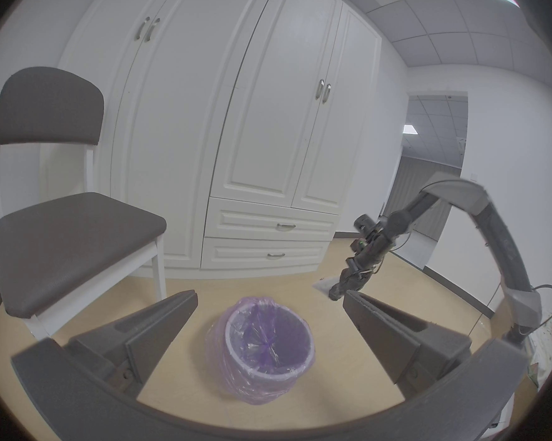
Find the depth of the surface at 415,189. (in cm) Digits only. 497.9
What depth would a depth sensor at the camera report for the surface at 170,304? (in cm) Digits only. 6.9
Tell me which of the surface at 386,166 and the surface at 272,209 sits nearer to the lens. surface at 272,209
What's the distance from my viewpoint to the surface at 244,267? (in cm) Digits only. 84.7
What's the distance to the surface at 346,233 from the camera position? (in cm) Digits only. 206.7
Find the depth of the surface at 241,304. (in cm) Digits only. 43.5
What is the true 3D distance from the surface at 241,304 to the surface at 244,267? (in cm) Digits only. 41.7
